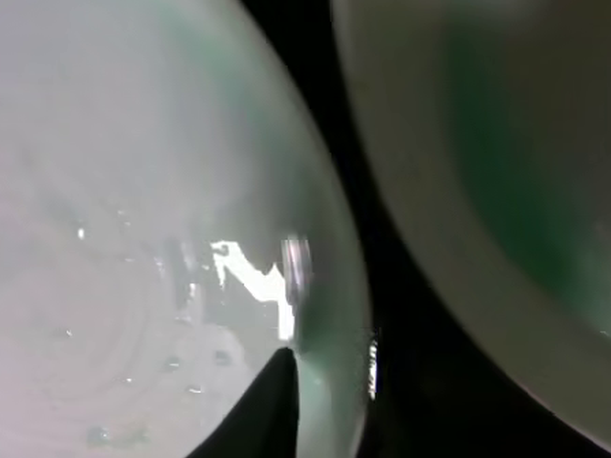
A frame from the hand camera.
Distance, the point at (113, 59) to the point at (591, 151) (cm)? Answer: 9.4 centimeters
Compare the point at (573, 160) with the point at (126, 359): which one is closer to the camera? Answer: The point at (573, 160)
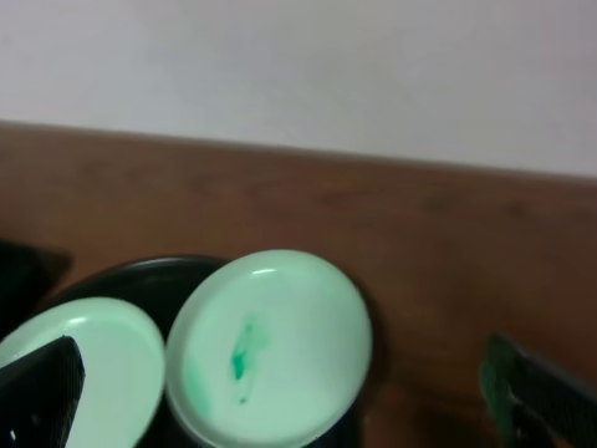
Distance, the point at (214, 370) to the point at (413, 301) (cm)? Answer: 20.5 centimeters
Compare the point at (583, 386) with the point at (214, 370): which one is closer to the camera? Answer: The point at (583, 386)
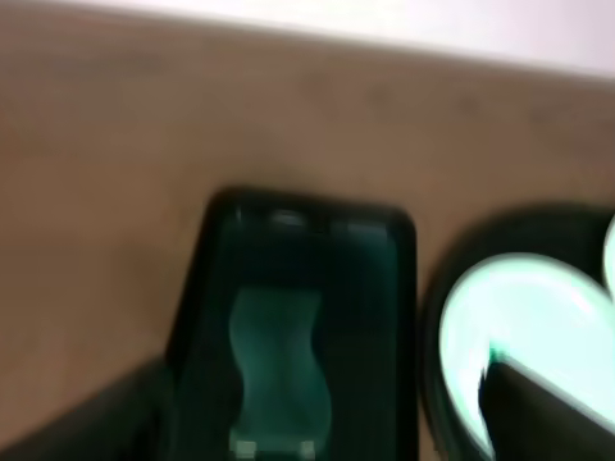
Distance, the point at (303, 423) to the point at (40, 161) (cm)? Answer: 36.2 centimeters
Compare the point at (101, 414) with the point at (317, 357): which one is closer to the camera? Answer: The point at (101, 414)
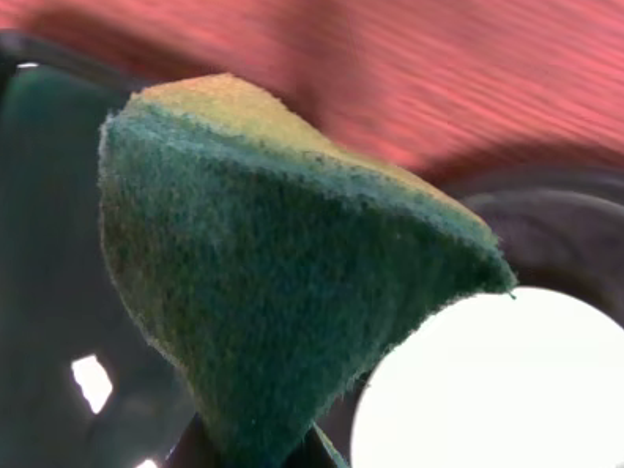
Distance, the point at (180, 248) to the point at (246, 293) (cm)? Answer: 1.1 centimeters
Compare the point at (208, 167) with the point at (530, 404): which one is closer to the camera? Answer: The point at (208, 167)
